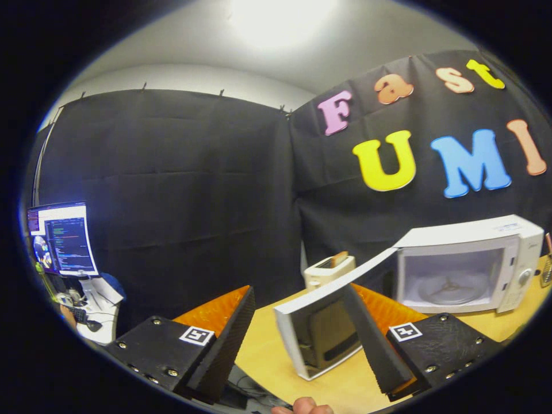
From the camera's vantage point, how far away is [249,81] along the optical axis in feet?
5.374

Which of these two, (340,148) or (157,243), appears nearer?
(157,243)

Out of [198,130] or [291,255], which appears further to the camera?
[291,255]

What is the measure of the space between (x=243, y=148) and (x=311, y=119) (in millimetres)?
511

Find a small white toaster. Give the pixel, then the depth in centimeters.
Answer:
(328,269), 56.3 centimeters

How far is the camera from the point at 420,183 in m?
0.615

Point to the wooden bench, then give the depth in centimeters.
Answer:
[264,351], 32.9 centimeters

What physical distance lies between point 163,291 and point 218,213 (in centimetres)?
54.4

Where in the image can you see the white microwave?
[468,261]

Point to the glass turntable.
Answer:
(448, 290)

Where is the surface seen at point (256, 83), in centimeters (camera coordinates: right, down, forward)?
(-27.0, -160.5, 167.9)

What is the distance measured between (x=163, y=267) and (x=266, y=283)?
57.1cm

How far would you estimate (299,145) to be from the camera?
47.37 inches

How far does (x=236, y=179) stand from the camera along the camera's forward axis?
3.294 feet

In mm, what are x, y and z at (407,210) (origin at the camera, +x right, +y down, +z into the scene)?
(564, 13, 672)

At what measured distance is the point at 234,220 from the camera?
96.2cm

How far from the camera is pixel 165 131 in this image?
32.31 inches

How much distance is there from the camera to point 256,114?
3.807 feet

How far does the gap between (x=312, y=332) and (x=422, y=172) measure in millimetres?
789

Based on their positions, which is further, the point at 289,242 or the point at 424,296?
the point at 289,242

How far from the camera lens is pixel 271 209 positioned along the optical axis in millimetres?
1091
